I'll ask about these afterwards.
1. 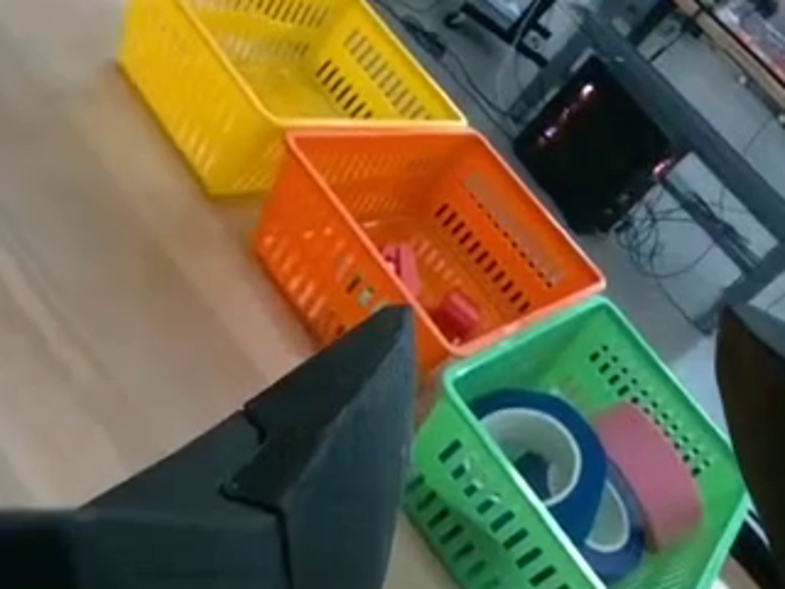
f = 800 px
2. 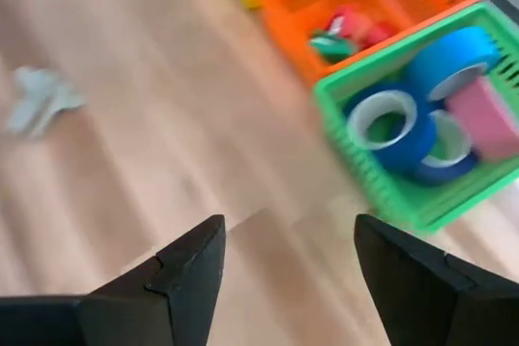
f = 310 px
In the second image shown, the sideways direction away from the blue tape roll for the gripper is left.
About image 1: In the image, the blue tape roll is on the right.
